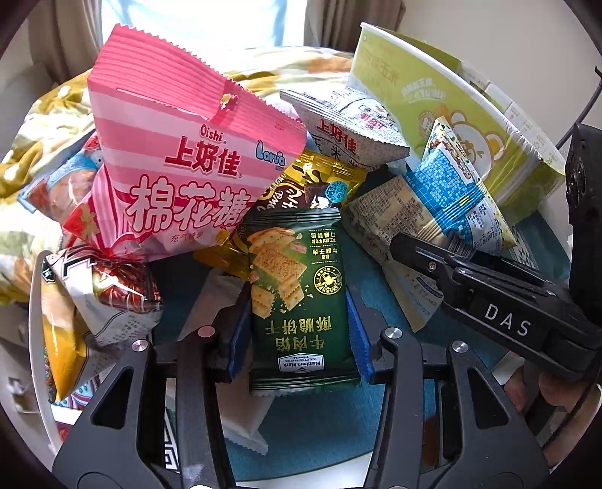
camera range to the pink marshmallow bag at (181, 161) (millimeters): 73
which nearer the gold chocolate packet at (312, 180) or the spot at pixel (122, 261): spot at pixel (122, 261)
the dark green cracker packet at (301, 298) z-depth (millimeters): 101
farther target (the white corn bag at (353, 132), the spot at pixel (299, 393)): white corn bag at (353, 132)
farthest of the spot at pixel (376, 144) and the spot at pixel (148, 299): spot at pixel (376, 144)
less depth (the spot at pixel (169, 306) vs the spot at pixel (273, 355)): spot at pixel (273, 355)
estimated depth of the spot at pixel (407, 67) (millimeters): 179
